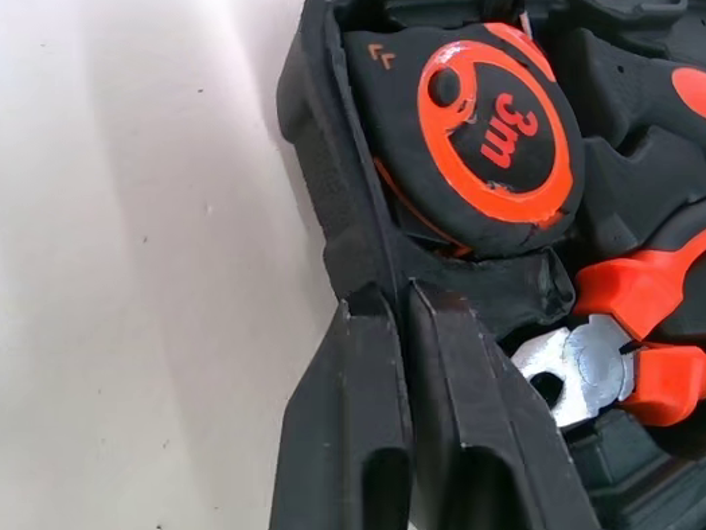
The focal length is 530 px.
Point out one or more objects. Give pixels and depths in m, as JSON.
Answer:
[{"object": "tape measure", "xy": [492, 137], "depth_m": 0.109}]

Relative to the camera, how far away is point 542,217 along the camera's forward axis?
0.112 meters

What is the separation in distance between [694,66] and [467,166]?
9.9 cm

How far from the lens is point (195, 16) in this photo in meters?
0.131

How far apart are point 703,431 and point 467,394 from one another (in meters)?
0.089

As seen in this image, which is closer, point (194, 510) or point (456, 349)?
point (456, 349)

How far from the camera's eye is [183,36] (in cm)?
12.8

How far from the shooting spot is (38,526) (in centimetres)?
9.2

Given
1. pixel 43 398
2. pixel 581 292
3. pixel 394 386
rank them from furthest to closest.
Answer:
pixel 581 292
pixel 43 398
pixel 394 386

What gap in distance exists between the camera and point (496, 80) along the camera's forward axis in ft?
0.367

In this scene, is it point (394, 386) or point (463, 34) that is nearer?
point (394, 386)

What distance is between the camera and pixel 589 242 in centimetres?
12.3

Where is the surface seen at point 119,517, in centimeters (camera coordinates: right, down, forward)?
(-4.3, 4.7, 9.7)

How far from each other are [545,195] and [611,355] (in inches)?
1.49

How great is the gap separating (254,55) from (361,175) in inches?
2.27

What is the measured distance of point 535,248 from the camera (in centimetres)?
11.3

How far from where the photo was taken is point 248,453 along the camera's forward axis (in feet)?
0.357

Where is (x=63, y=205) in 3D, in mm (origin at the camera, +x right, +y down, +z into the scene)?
(-59, -12, 108)
